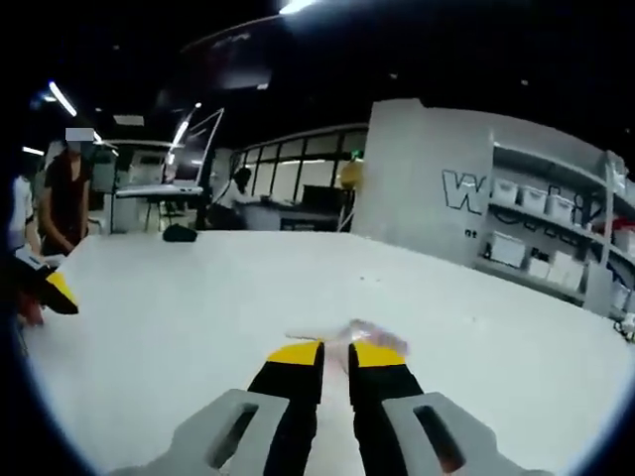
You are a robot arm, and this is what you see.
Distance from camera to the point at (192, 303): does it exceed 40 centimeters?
no
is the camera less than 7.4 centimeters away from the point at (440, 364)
no
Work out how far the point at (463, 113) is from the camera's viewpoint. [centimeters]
195.2 centimeters
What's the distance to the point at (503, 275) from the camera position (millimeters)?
1544 millimeters
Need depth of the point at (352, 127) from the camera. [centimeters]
341.6 centimeters
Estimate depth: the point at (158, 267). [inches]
10.8 inches
